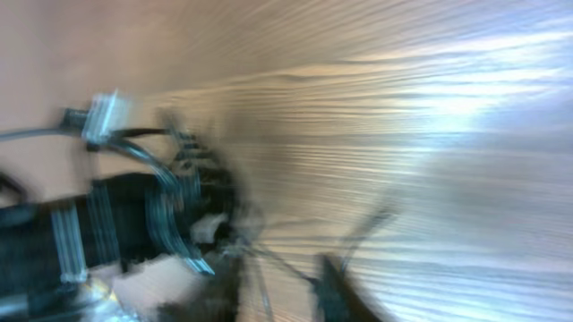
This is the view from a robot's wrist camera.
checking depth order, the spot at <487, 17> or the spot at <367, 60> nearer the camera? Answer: spot at <487, 17>
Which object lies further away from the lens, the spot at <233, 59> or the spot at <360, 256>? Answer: spot at <233, 59>
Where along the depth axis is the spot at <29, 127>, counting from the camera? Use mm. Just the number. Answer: 687
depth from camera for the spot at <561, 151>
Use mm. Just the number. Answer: 194
